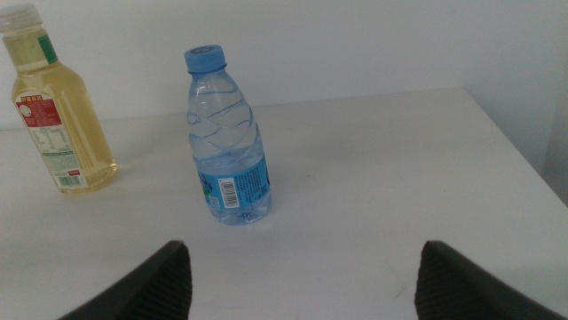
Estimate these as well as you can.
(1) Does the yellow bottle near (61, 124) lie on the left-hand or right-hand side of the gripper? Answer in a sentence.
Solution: From the hand's current position, the yellow bottle near (61, 124) is to the left.
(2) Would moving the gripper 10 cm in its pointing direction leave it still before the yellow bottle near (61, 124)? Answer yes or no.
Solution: Yes.
